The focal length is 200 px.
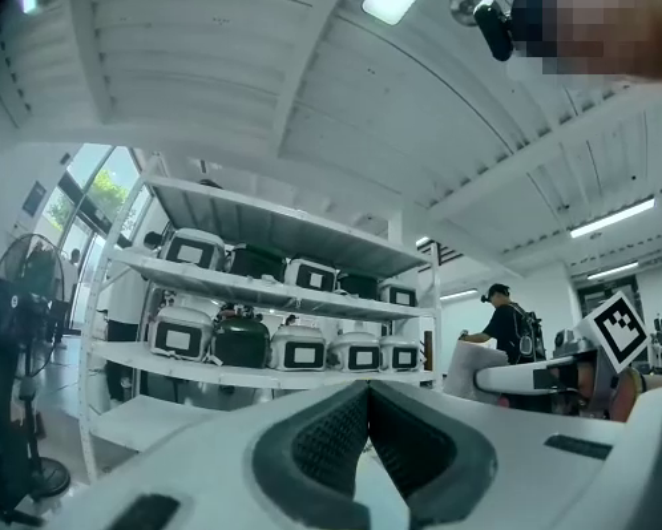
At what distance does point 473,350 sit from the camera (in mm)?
169

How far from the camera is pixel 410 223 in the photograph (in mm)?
2199

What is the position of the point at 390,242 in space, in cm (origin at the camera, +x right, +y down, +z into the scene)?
(39.8, -15.8, 131.7)

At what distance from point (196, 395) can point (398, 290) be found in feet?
10.50

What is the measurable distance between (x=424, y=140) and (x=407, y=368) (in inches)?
78.18

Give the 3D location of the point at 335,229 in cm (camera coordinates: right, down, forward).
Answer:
(2.5, -21.6, 120.0)

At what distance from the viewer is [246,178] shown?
2.67 metres

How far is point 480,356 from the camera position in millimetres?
163

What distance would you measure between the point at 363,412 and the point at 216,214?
141.0 cm

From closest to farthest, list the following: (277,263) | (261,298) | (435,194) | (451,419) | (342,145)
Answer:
(451,419), (277,263), (261,298), (342,145), (435,194)

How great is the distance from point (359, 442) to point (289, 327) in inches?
43.21

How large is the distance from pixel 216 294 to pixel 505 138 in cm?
275.2

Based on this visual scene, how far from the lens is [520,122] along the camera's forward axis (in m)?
1.07

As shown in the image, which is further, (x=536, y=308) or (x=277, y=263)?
(x=536, y=308)

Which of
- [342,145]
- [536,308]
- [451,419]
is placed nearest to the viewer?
[451,419]

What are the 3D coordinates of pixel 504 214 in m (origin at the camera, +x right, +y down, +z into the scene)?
(2.383, -0.774, 2.148)

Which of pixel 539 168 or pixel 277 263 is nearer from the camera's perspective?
pixel 277 263

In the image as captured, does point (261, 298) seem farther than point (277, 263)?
Yes

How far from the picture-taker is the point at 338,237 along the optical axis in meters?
1.28

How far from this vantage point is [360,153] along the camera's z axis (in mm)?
1889

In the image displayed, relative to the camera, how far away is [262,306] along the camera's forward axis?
147.5 centimetres

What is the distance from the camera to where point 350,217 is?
10.077 feet

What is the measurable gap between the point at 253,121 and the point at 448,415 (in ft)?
7.42
